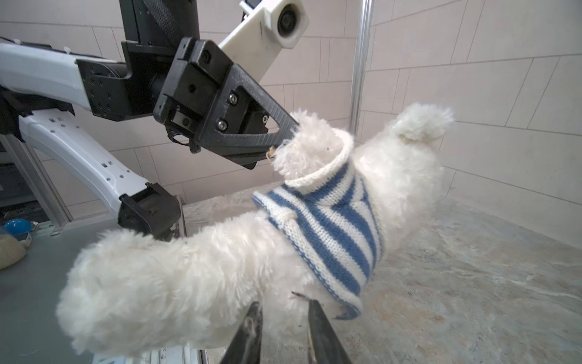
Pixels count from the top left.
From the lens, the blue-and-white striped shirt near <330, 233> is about 12 cm away.
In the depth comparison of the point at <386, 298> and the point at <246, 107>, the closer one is the point at <246, 107>.
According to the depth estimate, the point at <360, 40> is 75 cm from the camera.
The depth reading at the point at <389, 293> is 35 cm.
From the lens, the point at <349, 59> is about 78 cm away.
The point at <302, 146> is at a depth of 12 cm.
